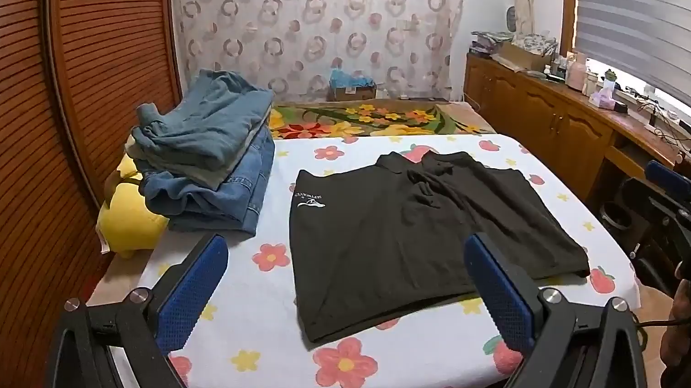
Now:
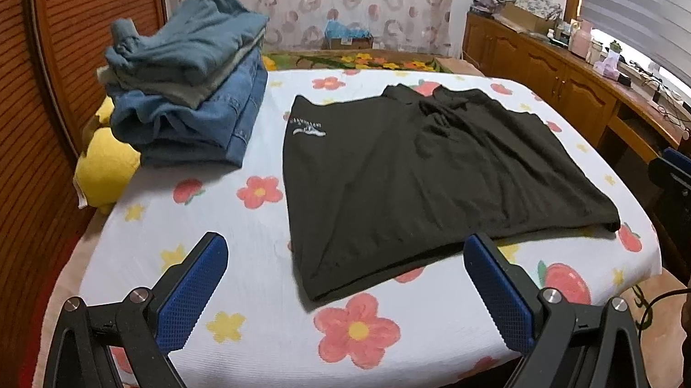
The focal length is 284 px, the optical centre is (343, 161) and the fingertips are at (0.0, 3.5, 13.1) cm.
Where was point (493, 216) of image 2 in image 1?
[461, 274]
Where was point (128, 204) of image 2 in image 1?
[159, 261]
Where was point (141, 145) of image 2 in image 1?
[171, 215]
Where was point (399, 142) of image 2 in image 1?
[387, 210]
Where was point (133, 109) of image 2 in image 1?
[165, 189]
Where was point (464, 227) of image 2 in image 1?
[435, 285]
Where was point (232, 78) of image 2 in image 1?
[245, 159]
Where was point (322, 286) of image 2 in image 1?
[319, 331]
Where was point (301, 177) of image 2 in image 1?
[304, 244]
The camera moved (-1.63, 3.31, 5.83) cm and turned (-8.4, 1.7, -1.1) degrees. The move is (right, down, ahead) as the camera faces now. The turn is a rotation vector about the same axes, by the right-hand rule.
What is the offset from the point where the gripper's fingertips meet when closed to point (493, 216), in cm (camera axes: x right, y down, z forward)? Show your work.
Match in image 1: (461, 274)
Lens distortion: large, but it mostly cancels out here
Corrected for the turn = (461, 274) rotated by (8.4, -1.7, 1.1) degrees = (444, 229)
Parallax in x = 444 − 493 = -49 px
Pixels from centre = 444 − 343 = 101 px
Depth = (focal length × move right − pixels from centre × move ahead) ÷ parallax = (284 × (-1.63) − 101 × 5.83) ÷ (-49) = (-462.92 − 588.83) ÷ (-49) = -1051.75 ÷ (-49) = 21.5 cm
Right of the camera ≈ 12.8 cm
Down from the camera ≈ 4.7 cm
From the fingertips = (right, down, depth) − fingertips = (12.8, 4.7, 21.5) − (0.0, 3.5, 13.1) = (12.8, 1.2, 8.4) cm
Between the fingers? no
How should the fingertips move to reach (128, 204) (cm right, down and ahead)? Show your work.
Match in image 1: (159, 261)
Lens distortion: too large to triangulate
Estimated depth ≈ 21.6 cm
Right of the camera ≈ -21.0 cm
Down from the camera ≈ 4.2 cm
From the fingertips = (right, down, depth) − fingertips = (-21.0, 4.2, 21.6) − (0.0, 3.5, 13.1) = (-21.0, 0.7, 8.5) cm
Between the fingers? no
